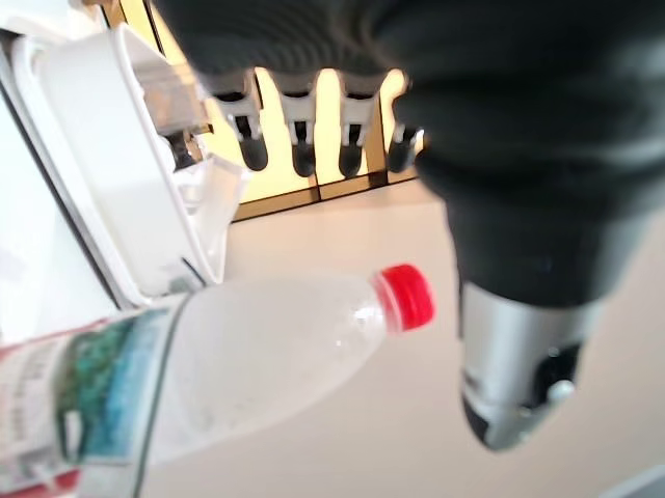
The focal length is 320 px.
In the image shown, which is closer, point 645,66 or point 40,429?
point 645,66

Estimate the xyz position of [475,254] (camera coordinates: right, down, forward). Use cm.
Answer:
(2.7, -0.3, 6.5)

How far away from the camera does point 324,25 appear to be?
0.194ft

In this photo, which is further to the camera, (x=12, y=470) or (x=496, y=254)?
(x=12, y=470)

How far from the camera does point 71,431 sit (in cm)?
9.3

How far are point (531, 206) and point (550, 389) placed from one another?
44mm

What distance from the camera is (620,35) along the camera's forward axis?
38 millimetres

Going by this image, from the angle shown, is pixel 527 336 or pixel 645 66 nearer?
pixel 645 66

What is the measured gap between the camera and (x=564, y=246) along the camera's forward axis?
5.5 centimetres

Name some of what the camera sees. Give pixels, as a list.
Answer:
- bottle (248,367)
- white bin (109,156)

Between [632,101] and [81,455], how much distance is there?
0.145 meters

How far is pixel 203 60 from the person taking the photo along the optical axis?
0.076 meters

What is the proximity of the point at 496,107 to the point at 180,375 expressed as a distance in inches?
4.06

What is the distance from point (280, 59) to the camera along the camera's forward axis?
7.3 centimetres

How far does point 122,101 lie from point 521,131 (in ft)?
1.018

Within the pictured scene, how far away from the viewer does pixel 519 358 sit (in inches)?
2.76

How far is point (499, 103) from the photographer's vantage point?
0.155ft

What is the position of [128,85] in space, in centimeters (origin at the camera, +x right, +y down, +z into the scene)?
(-16.6, -14.3, 25.5)
